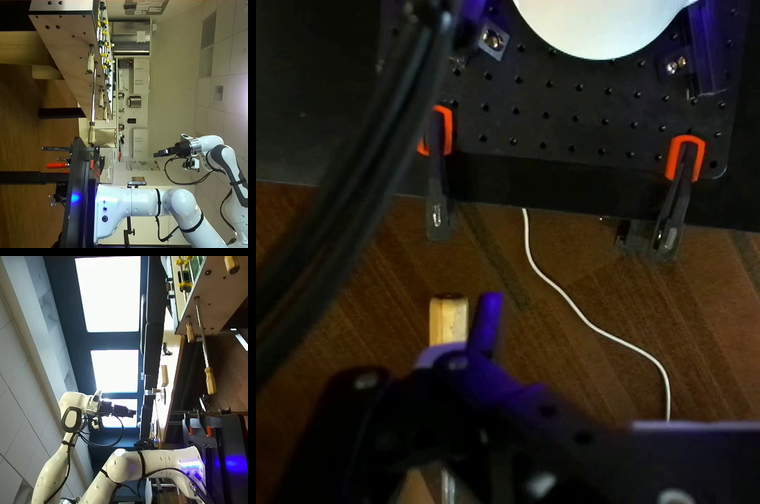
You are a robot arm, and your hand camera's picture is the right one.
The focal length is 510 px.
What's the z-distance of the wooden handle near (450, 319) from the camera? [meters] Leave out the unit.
0.48
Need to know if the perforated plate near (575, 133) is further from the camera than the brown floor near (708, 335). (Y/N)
N
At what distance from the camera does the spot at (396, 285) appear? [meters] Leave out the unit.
1.35
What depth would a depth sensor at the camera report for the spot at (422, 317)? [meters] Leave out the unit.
1.37
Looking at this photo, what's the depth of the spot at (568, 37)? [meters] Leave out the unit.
0.41
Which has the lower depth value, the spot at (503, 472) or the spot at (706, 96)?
spot at (503, 472)
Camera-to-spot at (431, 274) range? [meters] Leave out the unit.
1.35
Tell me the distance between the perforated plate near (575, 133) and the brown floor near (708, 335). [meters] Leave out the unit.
1.16
